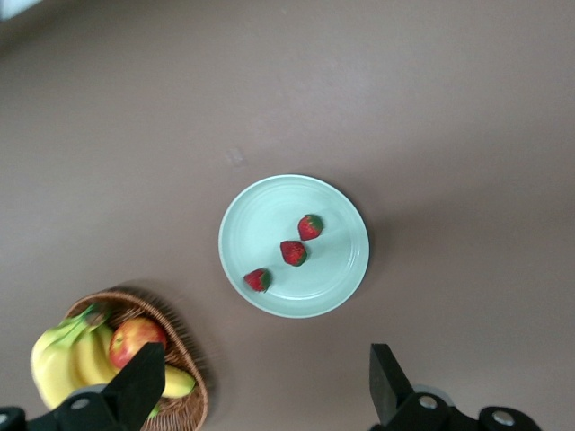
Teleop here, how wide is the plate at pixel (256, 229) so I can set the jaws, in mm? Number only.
197
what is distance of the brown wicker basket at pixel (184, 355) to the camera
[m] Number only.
0.513
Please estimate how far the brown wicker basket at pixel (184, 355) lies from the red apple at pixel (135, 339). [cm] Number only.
7.5
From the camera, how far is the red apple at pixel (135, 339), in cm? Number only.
48.1
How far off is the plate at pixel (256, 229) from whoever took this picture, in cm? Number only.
48.0
